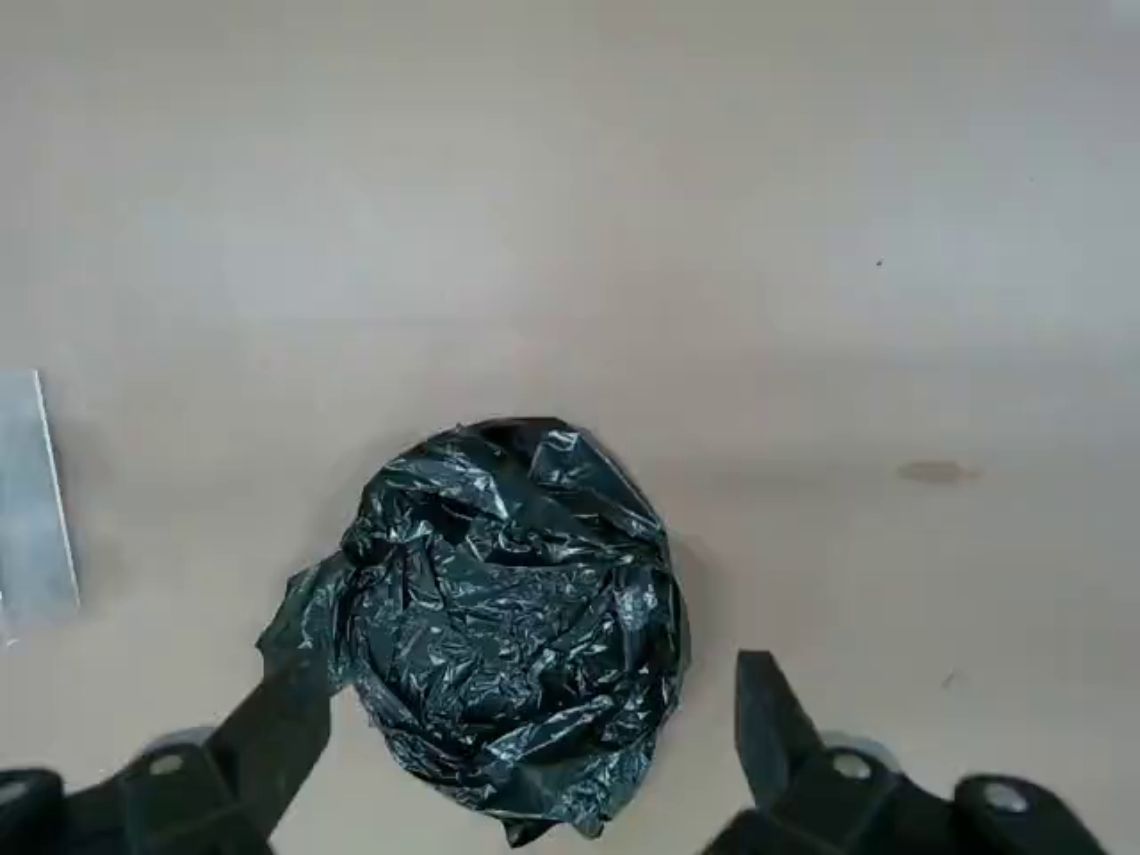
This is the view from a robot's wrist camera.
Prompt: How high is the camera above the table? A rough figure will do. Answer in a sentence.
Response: The camera is at 0.61 meters.

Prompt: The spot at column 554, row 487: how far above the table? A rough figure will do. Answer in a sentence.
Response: Its height is 0.05 meters.

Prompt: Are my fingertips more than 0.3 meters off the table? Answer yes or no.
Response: Yes.

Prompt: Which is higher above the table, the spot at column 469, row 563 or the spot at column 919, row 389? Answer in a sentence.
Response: It's the spot at column 469, row 563.

